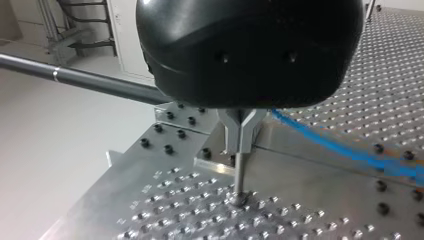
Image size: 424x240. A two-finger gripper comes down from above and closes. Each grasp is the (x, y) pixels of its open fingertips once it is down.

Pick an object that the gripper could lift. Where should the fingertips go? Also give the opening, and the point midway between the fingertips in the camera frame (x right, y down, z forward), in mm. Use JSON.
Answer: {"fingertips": [[219, 178], [256, 198]], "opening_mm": 39, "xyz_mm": [20, 52, 268]}

